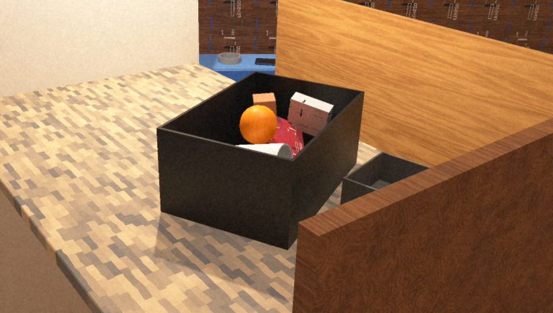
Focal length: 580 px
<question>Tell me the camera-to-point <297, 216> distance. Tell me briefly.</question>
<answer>That's 100.2 centimetres.</answer>
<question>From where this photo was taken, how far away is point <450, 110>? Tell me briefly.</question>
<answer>The depth is 162.0 centimetres.</answer>
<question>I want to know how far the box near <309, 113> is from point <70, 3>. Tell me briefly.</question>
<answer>I'd say 82.2 centimetres.</answer>
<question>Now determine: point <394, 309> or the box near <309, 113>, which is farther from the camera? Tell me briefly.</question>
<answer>The box near <309, 113> is the more distant one.</answer>
